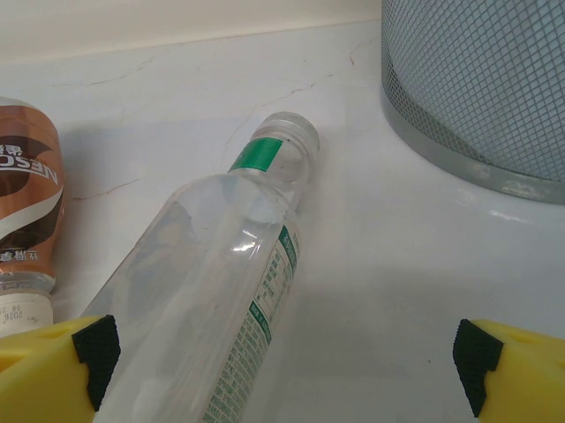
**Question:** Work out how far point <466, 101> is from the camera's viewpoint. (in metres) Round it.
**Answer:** Approximately 0.17 metres.

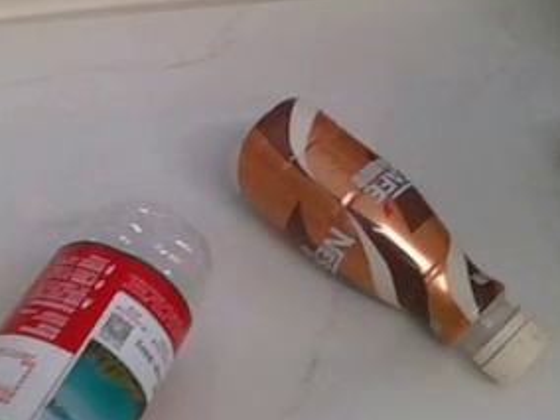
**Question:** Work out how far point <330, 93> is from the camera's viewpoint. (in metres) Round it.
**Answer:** Approximately 0.51 metres.

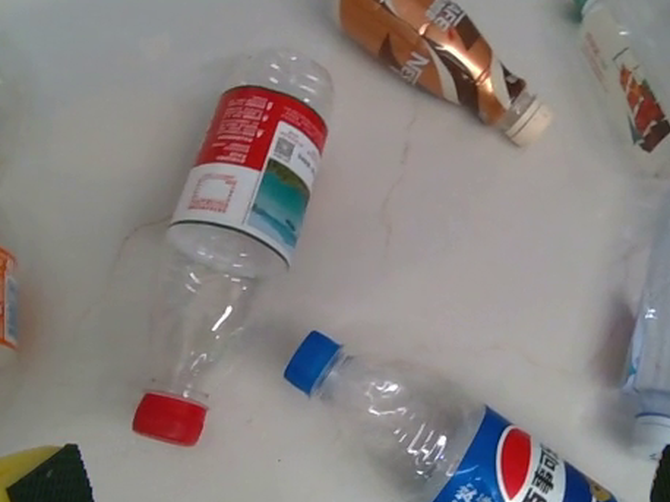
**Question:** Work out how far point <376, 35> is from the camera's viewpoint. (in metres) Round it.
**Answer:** Approximately 0.38 metres.

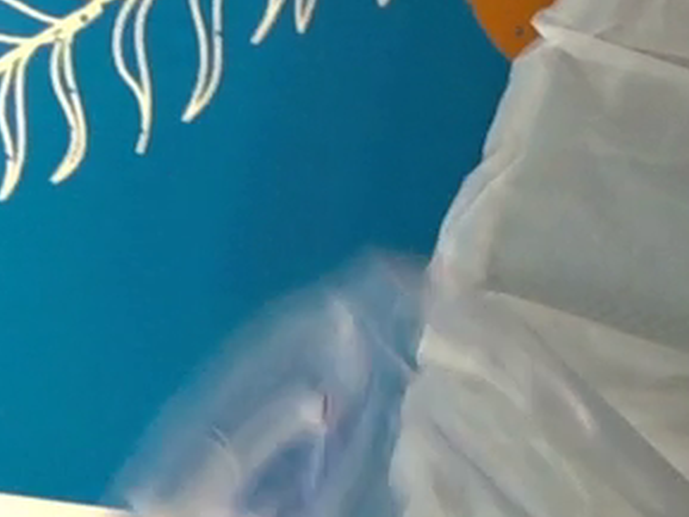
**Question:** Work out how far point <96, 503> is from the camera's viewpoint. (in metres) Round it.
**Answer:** Approximately 0.27 metres.

